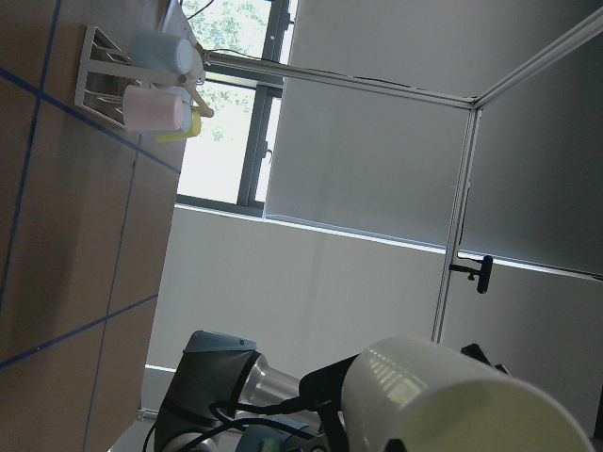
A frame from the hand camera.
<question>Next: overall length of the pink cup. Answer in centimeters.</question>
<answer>9.2 cm, roughly.</answer>
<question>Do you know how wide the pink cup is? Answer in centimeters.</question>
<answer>That'd be about 6.4 cm.</answer>
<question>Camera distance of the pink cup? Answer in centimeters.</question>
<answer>Estimated at 71.5 cm.</answer>
